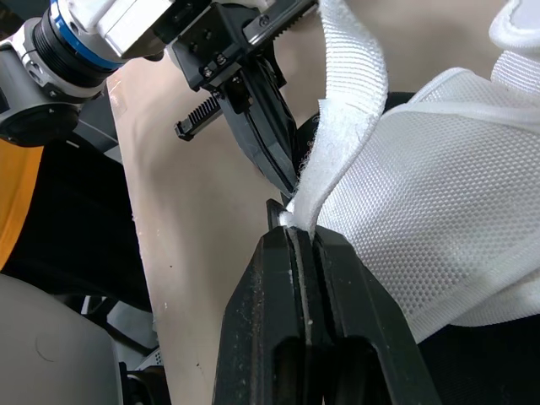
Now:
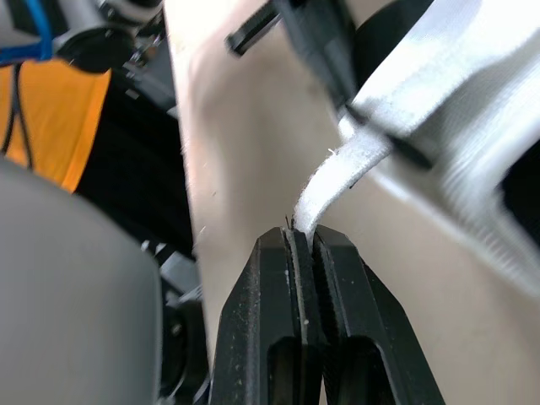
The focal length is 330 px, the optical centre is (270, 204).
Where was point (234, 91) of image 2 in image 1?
[182, 161]
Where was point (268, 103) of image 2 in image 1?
[217, 176]
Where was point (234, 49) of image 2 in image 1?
[183, 135]
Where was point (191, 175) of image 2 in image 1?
[145, 245]
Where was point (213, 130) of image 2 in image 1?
[164, 199]
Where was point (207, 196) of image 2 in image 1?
[163, 268]
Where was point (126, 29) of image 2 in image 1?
[71, 105]
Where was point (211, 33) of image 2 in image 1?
[154, 98]
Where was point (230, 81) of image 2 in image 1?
[177, 150]
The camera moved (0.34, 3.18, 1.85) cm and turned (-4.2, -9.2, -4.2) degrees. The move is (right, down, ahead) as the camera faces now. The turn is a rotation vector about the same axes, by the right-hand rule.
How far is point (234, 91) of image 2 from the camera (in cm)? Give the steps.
Same point in image 1: (182, 161)
Lens distortion: small
With the camera's turn undone = (182, 161) rotated by (4.2, 9.2, 4.2) degrees = (240, 133)
Shift in y = 133 - 91 = 42 px
Pixels from centre = 133 - 204 = -71 px
Depth = (focal length · move down - pixels from centre · move ahead) / shift = (330 · 3.18 - (-71) · 1.85) / 42 = (1049.4 - (-131.35)) / 42 = 1180.75 / 42 = 28.1 cm
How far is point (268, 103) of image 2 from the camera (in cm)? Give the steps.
Same point in image 1: (217, 176)
Lens distortion: small
With the camera's turn undone = (217, 176) rotated by (4.2, 9.2, 4.2) degrees = (273, 150)
Shift in y = 150 - 103 = 47 px
Pixels from centre = 150 - 204 = -54 px
Depth = (focal length · move down - pixels from centre · move ahead) / shift = (330 · 3.18 - (-54) · 1.85) / 47 = (1049.4 - (-99.9)) / 47 = 1149.3 / 47 = 24.5 cm
